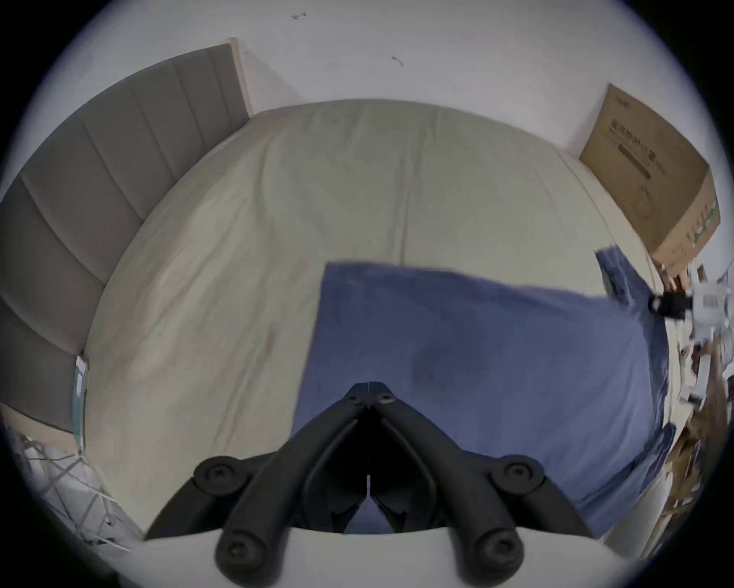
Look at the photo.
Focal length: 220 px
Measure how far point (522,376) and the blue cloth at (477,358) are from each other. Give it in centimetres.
5.3
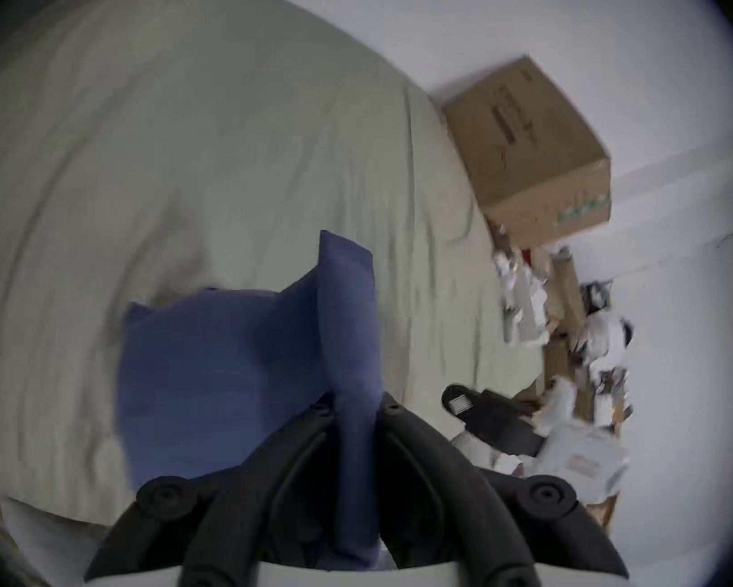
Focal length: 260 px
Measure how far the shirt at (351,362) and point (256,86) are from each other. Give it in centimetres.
39.7
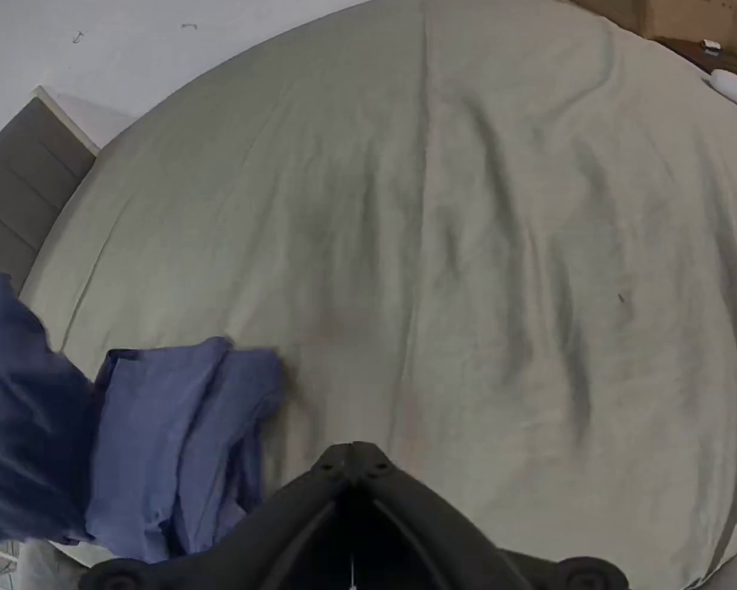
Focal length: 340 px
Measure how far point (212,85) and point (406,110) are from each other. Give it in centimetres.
62.1
